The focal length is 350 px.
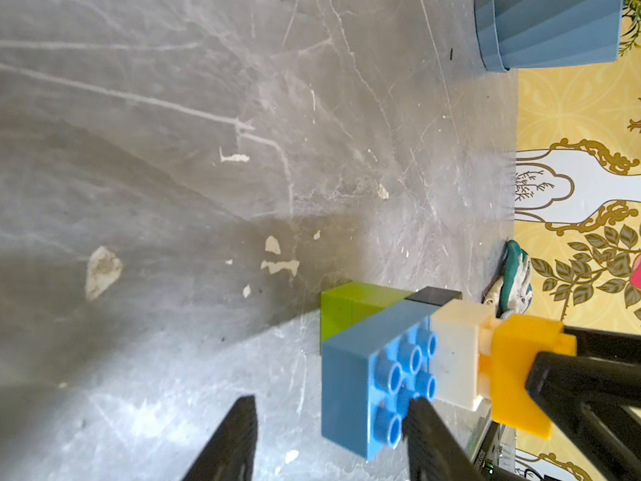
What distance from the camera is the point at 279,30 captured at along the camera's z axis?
0.481 ft

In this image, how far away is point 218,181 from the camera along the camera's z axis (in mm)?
129

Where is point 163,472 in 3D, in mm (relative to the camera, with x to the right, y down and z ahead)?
(-51, 71, 121)

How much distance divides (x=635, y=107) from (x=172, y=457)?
0.76 m

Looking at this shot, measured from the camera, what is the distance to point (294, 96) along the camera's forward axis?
157 millimetres

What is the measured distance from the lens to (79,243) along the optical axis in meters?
0.10

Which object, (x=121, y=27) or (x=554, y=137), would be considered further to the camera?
(x=554, y=137)

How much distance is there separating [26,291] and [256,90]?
9.7 centimetres

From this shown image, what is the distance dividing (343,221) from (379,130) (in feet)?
0.22

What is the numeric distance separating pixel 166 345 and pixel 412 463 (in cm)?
8.1

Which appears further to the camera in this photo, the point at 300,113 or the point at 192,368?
the point at 300,113

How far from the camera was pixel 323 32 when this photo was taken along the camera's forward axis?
17.0 centimetres

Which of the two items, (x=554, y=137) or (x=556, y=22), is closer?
(x=556, y=22)

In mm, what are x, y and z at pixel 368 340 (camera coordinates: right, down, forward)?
(16, 31, 121)

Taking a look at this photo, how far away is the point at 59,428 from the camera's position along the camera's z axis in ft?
0.32

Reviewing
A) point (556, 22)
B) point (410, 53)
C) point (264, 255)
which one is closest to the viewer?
point (264, 255)

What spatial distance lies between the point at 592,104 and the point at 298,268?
2.229ft

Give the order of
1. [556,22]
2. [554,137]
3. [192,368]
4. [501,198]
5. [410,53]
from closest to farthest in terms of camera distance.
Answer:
[192,368]
[410,53]
[556,22]
[501,198]
[554,137]

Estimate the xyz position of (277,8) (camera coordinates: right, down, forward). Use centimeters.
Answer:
(-1.8, -9.2, 14.5)

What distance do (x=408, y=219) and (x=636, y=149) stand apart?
22.15 inches

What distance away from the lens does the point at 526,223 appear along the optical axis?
0.67 m

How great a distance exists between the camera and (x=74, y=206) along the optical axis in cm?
9.4

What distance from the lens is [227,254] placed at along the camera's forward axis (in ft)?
0.44
